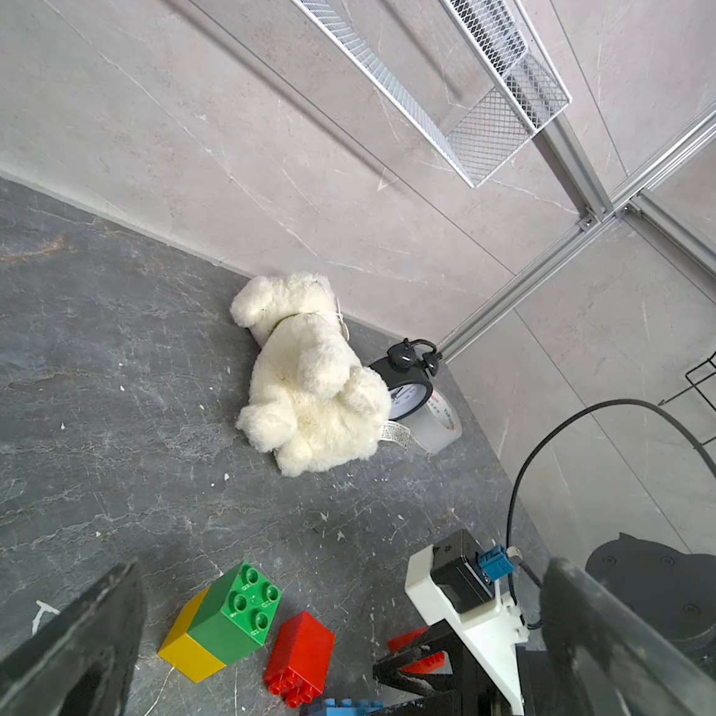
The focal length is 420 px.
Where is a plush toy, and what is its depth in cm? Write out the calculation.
Pixel: (316, 411)
Edge pixels: (306, 274), (316, 470)
Apparent size = sqrt((316 - 306)^2 + (470 - 274)^2) = 196 px
Actual size: about 21.2 cm
Depth = focal length * actual size / apparent size = 420 * 21.2 / 196 = 45.4 cm
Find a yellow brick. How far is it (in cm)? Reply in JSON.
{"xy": [184, 654], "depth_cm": 25.6}
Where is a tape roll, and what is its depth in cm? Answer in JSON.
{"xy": [432, 427], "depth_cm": 63.3}
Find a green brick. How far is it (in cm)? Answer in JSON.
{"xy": [233, 620], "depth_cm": 23.0}
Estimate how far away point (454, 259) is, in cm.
79.8
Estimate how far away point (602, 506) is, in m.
0.750
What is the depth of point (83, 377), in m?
0.343
